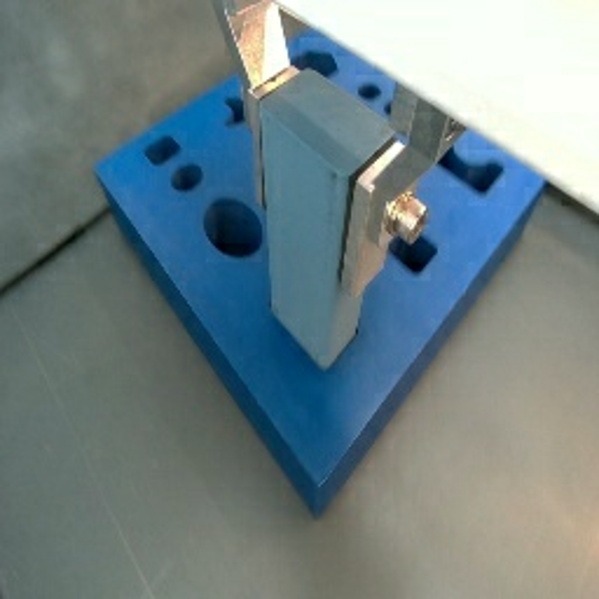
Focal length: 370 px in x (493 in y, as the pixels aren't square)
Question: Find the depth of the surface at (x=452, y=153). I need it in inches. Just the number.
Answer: 10

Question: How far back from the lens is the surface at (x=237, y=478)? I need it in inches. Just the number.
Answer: 8

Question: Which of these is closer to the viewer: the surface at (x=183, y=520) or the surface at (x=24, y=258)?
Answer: surface at (x=183, y=520)

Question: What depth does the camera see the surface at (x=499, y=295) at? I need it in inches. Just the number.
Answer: 10

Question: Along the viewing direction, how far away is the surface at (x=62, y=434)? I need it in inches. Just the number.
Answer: 9

